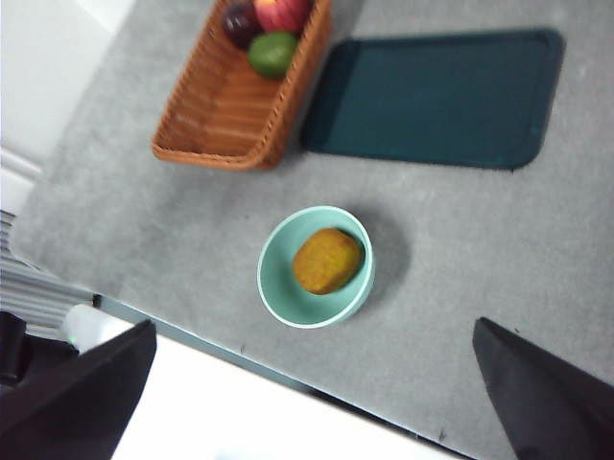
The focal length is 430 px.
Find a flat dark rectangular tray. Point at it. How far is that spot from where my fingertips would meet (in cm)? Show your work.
Where the fingertips would meet: at (318, 332), depth ≈ 12.3 cm
Flat dark rectangular tray: at (436, 96), depth ≈ 47.4 cm
Ahead = object depth − fingertip depth = 47.4 − 12.3 = 35.1 cm
Right of the fingertips ≈ 13.2 cm
Down from the fingertips ≈ -17.4 cm
Distance = √(ahead² + right² + down²) = √(35.1² + 13.2² + (-17.4)²) = 41.3 cm
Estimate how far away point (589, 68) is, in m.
0.41
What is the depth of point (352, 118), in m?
0.51
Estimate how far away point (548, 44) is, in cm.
43.6
